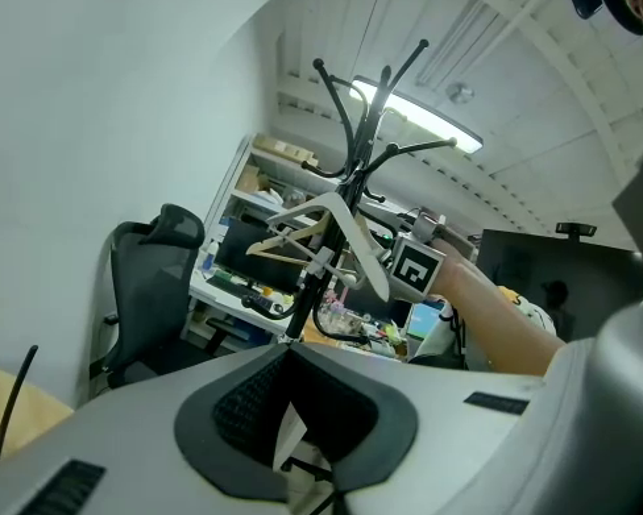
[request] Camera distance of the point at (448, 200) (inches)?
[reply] From where the picture was taken, the point at (448, 200) is about 101.8 inches away.
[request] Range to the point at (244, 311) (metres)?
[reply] The estimated depth of the point at (244, 311) from the camera is 1.008 metres.
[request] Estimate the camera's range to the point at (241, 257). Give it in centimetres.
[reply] The depth of the point at (241, 257) is 133.7 centimetres.
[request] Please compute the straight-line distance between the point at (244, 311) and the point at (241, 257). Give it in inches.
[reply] The point at (241, 257) lies at a distance from the point at (244, 311) of about 18.4 inches.
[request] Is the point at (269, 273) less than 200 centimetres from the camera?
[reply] yes
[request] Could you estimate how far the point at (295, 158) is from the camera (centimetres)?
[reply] The point at (295, 158) is at a depth of 156.2 centimetres.
